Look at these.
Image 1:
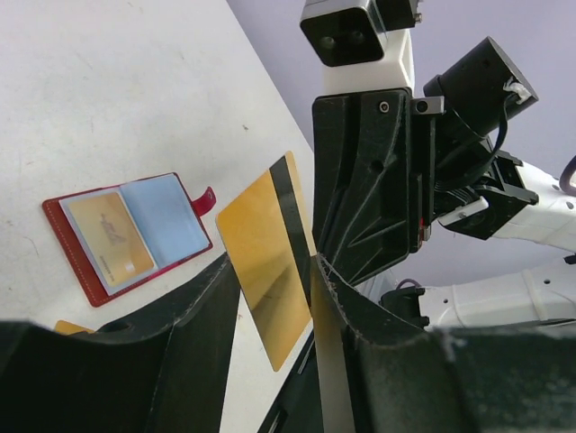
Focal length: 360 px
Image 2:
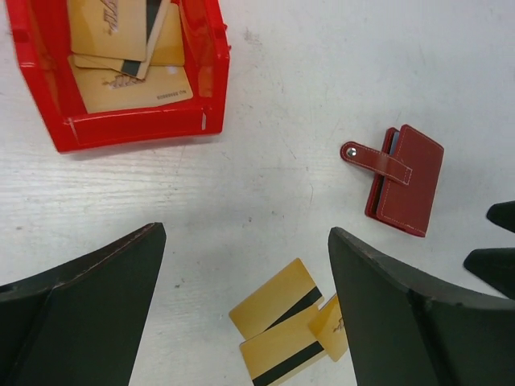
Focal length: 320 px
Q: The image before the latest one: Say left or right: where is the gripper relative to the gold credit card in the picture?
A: right
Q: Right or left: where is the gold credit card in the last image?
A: left
